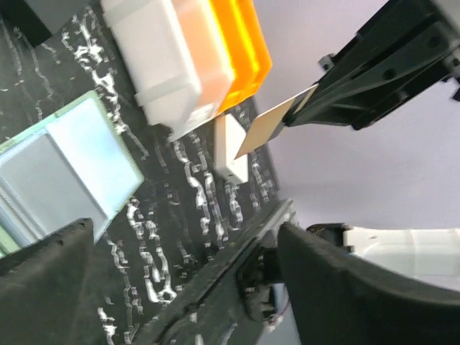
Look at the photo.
Robot, is the tan credit card under 0.07 m from your finger tips? (yes/no)
Answer:
No
